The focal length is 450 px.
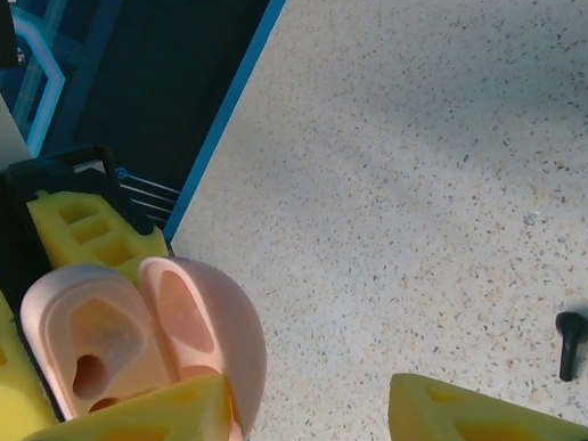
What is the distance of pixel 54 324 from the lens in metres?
0.08

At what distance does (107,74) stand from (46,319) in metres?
0.61

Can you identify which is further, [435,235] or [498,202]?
[435,235]

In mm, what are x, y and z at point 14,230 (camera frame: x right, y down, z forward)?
(-94, 3, 151)

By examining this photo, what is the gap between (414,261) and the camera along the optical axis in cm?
30.2

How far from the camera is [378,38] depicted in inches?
15.86

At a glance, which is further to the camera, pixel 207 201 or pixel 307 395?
pixel 207 201

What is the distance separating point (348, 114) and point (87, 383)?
357mm

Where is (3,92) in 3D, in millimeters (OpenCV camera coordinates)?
(-370, -163, 573)

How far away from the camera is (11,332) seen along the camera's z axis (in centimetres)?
9.6

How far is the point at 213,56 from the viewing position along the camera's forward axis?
65.7 cm

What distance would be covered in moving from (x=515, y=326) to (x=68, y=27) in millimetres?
605

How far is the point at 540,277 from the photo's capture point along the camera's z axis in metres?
0.23

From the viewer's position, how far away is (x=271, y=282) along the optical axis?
17.04 inches

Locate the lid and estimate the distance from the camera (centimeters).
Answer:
(210, 321), 8.4 centimeters

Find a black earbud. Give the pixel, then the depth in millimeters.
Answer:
[570, 342], 202 millimeters

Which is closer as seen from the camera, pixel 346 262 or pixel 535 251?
pixel 535 251

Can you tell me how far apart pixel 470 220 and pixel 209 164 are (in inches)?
17.20

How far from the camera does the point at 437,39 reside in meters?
0.34
